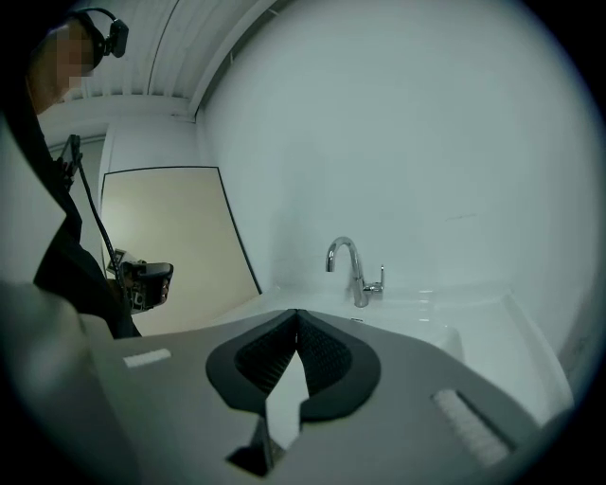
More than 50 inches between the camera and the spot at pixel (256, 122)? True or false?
false

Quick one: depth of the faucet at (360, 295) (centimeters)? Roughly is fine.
48 centimeters from the camera.

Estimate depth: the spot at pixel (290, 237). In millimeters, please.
That's 724 millimeters.

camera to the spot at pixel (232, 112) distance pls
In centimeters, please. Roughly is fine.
I'd say 85 centimeters.

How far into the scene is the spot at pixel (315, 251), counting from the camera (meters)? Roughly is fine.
Roughly 0.64 meters.

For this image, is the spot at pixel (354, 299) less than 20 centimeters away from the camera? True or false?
false

